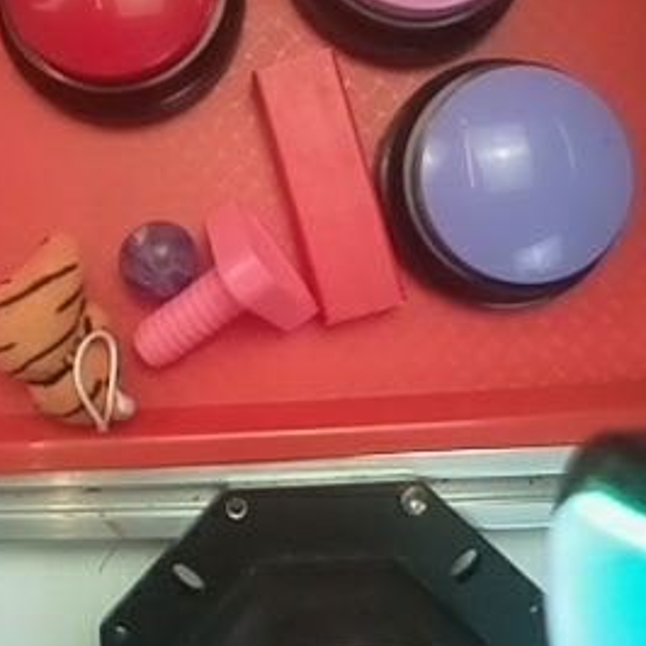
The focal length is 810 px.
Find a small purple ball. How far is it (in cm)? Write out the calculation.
Pixel: (159, 258)
Opposite edges: (120, 261), (197, 261)
Size in the image = 197 - 120 = 77 px
Actual size: about 2.6 cm
Distance from the camera = focal length * actual size / size in the image = 810 * 2.6 / 77 = 27.4 cm
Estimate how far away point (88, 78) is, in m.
0.259
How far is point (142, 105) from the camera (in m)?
0.273
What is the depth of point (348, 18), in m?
0.269
